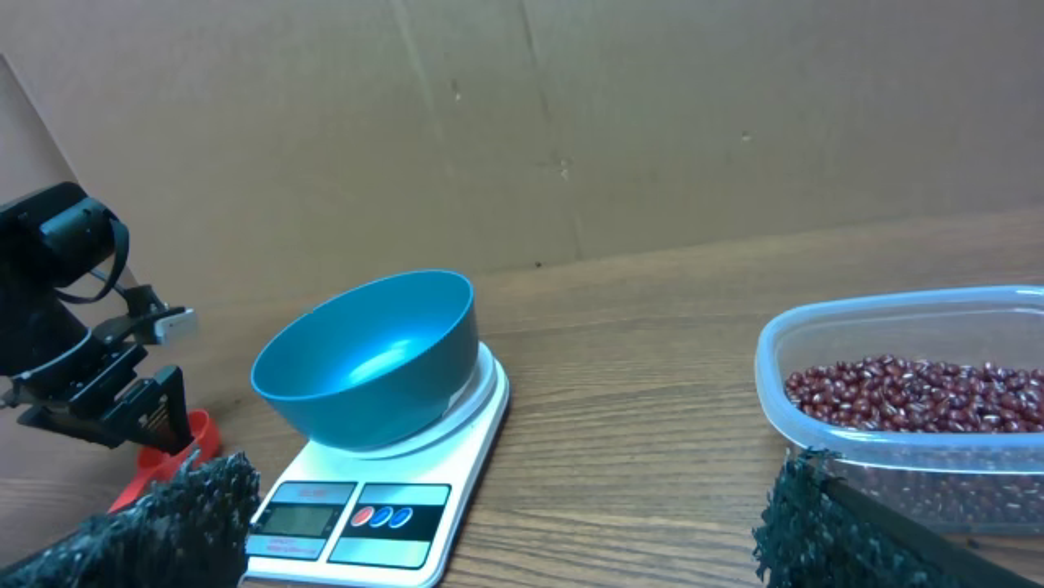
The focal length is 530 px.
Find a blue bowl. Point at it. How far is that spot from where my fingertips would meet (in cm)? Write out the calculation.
Where the fingertips would meet: pixel (516, 486), depth ≈ 9.5 cm
Blue bowl: pixel (367, 384), depth ≈ 31.4 cm
Ahead = object depth - fingertip depth = 31.4 - 9.5 = 21.9 cm
Right of the fingertips ≈ -8.9 cm
Down from the fingertips ≈ 2.0 cm
Distance = √(ahead² + right² + down²) = √(21.9² + (-8.9)² + 2.0²) = 23.7 cm
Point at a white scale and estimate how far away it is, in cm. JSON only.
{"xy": [356, 520], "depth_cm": 33.4}
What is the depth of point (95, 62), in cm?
70.5
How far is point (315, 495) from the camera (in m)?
0.362
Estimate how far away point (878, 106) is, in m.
0.482
